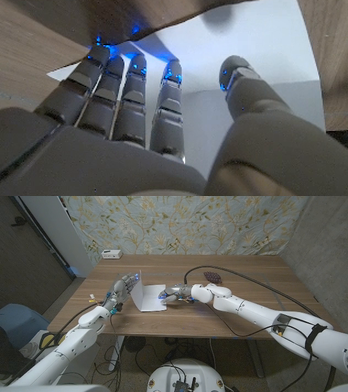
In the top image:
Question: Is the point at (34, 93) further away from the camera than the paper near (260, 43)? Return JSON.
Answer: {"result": true}

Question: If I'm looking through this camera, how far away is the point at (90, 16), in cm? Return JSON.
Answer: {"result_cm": 11.4}

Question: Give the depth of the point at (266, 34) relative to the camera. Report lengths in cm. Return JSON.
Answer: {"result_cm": 13.8}

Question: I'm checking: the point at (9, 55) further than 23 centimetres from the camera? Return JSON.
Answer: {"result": false}

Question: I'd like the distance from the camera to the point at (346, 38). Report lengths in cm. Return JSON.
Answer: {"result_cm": 15.1}

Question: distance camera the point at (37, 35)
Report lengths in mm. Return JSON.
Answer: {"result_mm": 125}

